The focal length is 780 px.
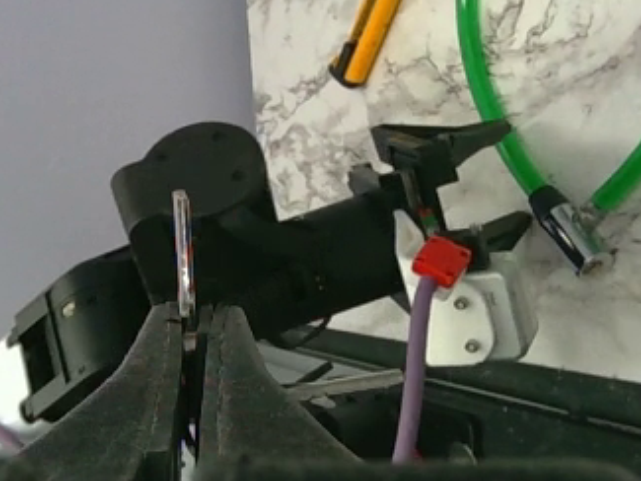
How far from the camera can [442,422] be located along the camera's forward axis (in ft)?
1.870

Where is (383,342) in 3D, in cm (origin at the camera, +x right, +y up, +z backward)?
(5.0, -8.3, -64.3)

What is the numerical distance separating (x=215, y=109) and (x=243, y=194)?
558 millimetres

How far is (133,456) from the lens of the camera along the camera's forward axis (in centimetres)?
7.9

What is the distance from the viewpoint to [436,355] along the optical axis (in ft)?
1.120

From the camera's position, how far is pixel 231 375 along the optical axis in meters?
0.107

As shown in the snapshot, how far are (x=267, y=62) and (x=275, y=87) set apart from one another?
0.102 feet

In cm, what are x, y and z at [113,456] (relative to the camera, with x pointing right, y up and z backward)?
(-2.2, -2.3, -7.9)

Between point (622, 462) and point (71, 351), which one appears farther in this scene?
point (622, 462)

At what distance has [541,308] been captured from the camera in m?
0.490

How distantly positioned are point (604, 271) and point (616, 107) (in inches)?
3.53

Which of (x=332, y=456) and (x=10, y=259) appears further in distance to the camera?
(x=10, y=259)

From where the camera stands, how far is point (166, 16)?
0.839m

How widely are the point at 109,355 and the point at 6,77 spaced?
505 millimetres

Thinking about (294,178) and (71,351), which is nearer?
(71,351)

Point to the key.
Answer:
[182,257]

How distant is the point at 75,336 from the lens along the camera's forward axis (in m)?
0.369

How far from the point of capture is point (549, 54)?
18.37 inches
